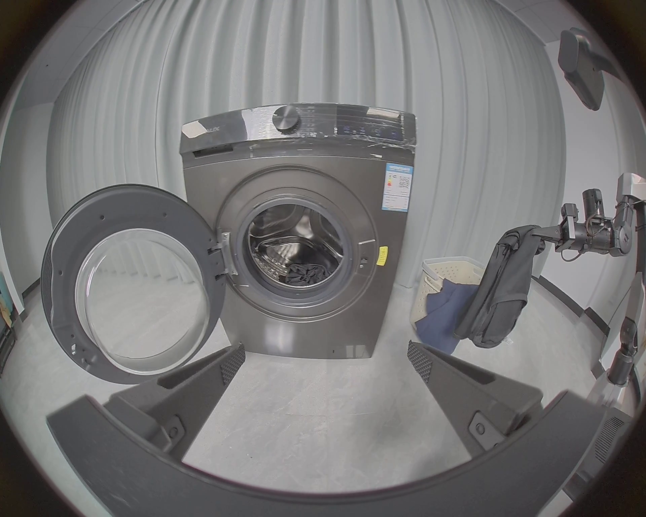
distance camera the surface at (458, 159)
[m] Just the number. 0.762
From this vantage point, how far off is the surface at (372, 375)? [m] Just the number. 0.590
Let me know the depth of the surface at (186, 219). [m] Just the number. 0.321
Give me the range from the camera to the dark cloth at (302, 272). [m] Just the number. 0.710
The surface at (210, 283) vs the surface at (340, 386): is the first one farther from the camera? no
